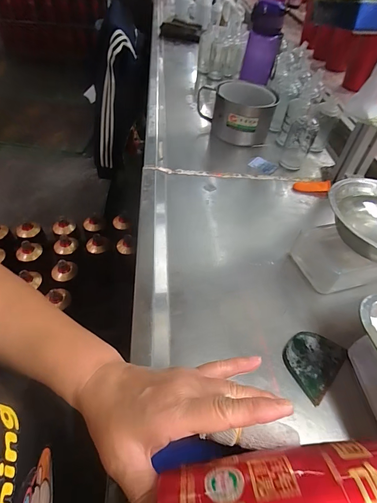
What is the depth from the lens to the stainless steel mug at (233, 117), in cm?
68.1
